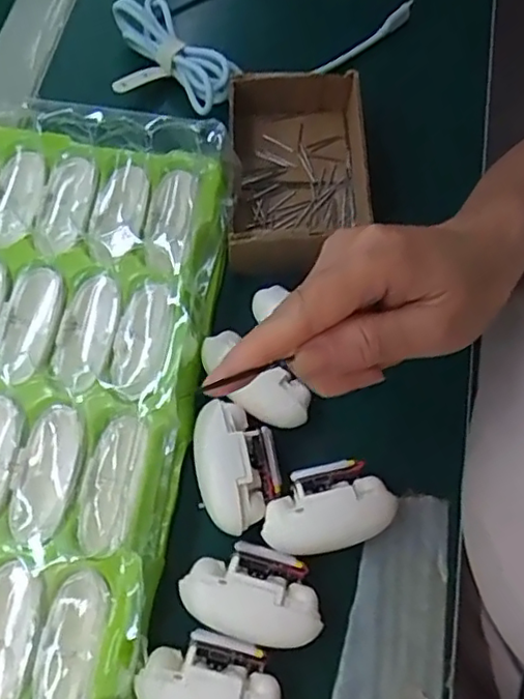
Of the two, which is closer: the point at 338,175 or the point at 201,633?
the point at 201,633

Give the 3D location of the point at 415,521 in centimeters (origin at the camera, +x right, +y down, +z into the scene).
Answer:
(7.9, 8.8, 32.7)

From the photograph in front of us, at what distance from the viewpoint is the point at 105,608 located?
0.938 feet

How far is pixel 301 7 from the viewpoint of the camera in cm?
46.3

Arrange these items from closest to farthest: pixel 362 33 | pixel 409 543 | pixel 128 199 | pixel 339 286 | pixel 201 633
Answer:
pixel 339 286 < pixel 201 633 < pixel 409 543 < pixel 128 199 < pixel 362 33

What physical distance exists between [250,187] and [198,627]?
249 mm

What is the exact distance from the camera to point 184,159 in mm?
368

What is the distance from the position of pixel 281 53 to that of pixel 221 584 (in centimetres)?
36.1

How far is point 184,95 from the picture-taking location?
42.1cm

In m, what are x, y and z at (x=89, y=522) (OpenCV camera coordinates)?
(-0.082, 0.082, 0.303)

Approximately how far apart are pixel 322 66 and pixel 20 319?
264mm

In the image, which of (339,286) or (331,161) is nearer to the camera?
(339,286)

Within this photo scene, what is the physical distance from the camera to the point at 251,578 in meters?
0.293

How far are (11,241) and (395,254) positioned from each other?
8.84 inches

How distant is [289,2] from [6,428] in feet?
1.179

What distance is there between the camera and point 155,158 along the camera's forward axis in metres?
0.367

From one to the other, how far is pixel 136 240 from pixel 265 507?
0.164m

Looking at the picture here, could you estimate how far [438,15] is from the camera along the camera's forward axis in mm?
464

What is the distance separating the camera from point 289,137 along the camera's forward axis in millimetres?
408

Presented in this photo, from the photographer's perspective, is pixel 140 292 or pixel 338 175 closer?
pixel 140 292

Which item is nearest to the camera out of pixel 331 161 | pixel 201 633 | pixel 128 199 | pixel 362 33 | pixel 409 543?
pixel 201 633

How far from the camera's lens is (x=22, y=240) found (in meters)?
0.352

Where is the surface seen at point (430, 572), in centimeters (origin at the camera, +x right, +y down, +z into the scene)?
(8.4, 11.1, 31.9)
